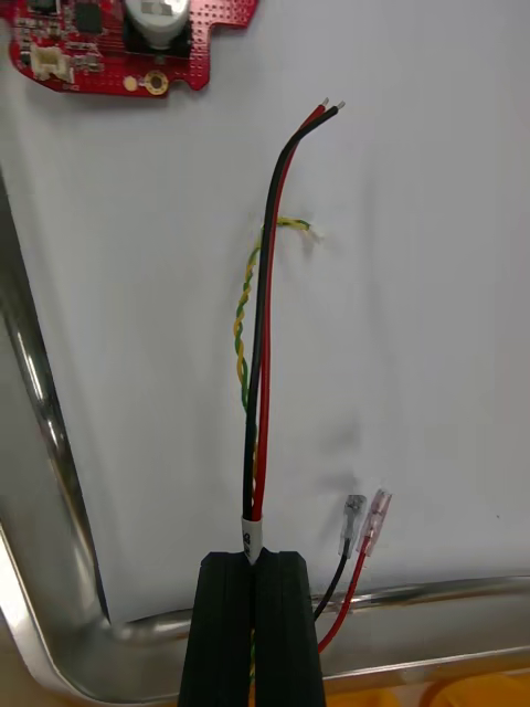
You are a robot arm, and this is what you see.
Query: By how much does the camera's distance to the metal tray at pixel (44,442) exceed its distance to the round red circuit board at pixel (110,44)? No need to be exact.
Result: 38 mm.
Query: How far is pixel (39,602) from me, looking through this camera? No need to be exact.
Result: 149 mm.
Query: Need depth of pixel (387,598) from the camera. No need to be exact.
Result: 183 mm.
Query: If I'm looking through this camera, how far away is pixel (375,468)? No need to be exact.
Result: 168 mm.
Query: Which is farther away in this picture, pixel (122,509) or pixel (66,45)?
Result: Pixel (122,509).
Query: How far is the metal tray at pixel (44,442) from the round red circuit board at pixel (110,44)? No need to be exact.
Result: 124 mm.
